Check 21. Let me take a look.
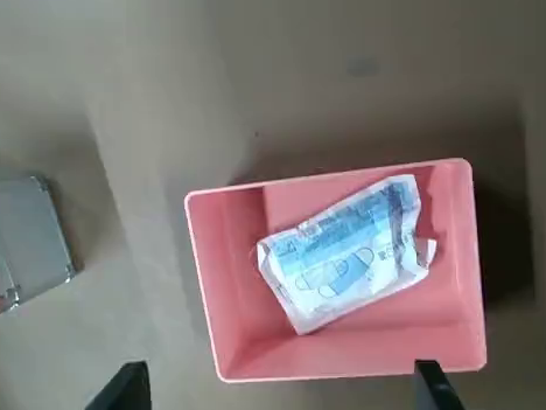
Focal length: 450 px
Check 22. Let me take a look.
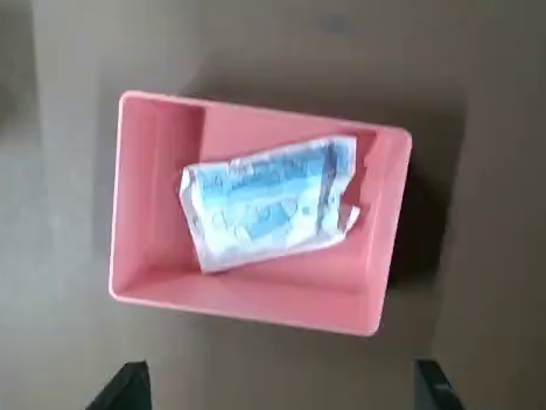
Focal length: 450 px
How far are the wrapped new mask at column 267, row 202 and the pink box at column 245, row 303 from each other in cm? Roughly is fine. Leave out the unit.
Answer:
13
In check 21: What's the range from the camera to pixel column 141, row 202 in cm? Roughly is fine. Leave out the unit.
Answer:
66
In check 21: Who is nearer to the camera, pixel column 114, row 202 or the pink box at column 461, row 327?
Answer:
pink box at column 461, row 327
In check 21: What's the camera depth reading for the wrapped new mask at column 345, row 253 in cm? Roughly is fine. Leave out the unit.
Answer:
58
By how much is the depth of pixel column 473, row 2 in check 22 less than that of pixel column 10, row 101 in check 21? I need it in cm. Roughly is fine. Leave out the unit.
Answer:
15
